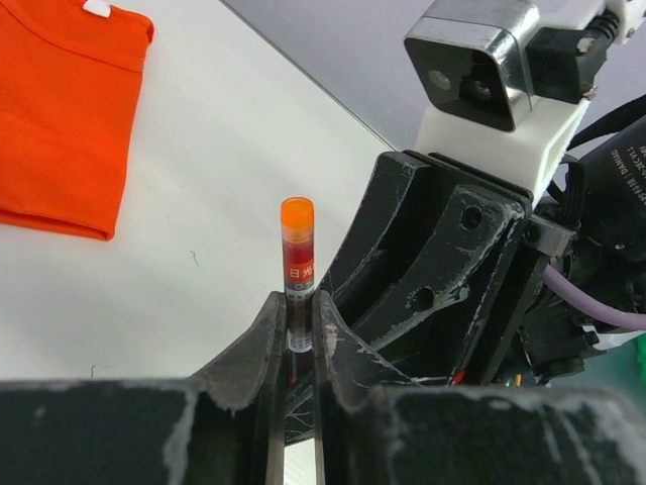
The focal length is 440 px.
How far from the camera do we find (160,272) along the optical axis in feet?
1.297

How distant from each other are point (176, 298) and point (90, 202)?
113 mm

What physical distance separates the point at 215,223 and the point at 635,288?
35.4 cm

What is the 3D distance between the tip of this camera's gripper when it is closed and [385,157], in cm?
7.2

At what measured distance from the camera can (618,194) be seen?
193 millimetres

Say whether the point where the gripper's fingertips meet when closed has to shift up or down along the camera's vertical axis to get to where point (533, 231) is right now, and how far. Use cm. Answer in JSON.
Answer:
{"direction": "up", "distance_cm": 2.3}

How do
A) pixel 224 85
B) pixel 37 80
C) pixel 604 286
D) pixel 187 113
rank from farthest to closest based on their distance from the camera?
pixel 224 85
pixel 187 113
pixel 37 80
pixel 604 286

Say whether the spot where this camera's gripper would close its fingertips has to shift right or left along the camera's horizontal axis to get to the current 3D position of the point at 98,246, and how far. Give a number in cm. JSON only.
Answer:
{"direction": "left", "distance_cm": 19.0}

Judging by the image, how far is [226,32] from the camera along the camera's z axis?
607 millimetres

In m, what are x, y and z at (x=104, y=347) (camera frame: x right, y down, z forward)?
(-0.176, 0.084, 0.341)

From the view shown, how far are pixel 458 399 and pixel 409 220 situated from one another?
147mm

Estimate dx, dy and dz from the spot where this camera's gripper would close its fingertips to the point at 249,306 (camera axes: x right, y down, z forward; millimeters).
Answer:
(-65, 44, 278)

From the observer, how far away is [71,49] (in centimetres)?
43.0

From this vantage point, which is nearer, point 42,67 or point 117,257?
point 117,257

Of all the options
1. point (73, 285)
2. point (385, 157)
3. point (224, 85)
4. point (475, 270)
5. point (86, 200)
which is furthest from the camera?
point (224, 85)

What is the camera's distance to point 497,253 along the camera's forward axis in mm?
155

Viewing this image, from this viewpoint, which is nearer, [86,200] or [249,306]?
[86,200]

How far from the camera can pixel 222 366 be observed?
8.4cm

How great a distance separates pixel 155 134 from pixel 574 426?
0.490 m

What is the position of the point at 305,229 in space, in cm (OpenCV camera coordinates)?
(-0.5, -0.4, 12.2)

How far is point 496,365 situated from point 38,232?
360 millimetres

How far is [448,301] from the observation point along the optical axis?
0.156 meters

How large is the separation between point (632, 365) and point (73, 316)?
85.0cm

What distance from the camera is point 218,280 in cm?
42.3

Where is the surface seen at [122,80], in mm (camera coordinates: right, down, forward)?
(-214, -172, 453)

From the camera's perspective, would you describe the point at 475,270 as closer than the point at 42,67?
Yes

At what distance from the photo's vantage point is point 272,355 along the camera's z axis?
90 millimetres
